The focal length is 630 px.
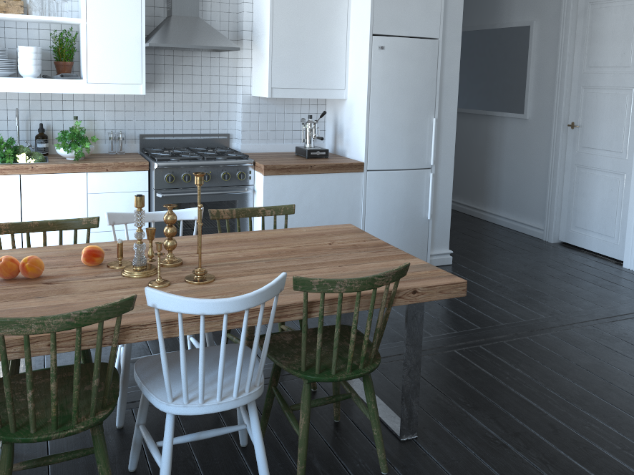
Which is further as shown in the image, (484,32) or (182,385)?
(484,32)

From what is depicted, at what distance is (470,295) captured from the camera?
4507 millimetres

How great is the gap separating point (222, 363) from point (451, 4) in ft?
12.0

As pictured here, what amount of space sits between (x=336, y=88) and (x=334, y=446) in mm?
2838

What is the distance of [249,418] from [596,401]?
67.4 inches

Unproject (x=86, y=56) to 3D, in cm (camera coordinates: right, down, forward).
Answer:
(-166, -131, 444)

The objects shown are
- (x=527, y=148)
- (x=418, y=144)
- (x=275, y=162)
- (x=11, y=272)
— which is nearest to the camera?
(x=11, y=272)

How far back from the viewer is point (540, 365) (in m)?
3.46

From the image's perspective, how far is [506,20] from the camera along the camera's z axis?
626 centimetres

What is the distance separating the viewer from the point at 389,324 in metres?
3.96

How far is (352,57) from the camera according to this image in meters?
4.65

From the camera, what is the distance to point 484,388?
126 inches

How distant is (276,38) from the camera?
4.44 metres

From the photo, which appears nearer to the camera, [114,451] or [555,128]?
[114,451]

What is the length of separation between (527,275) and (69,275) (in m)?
3.64

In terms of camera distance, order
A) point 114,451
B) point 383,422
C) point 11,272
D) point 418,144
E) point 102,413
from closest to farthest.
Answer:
point 102,413 < point 11,272 < point 114,451 < point 383,422 < point 418,144

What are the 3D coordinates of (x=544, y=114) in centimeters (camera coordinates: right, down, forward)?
(219, -117, 594)

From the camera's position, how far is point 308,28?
14.8 feet

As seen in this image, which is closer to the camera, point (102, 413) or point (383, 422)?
point (102, 413)

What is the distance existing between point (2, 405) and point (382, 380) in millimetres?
1788

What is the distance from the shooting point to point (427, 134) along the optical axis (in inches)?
188

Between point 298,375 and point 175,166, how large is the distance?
2.31m

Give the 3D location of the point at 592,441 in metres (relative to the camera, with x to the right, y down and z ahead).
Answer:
(1.17, 0.85, 2.78)
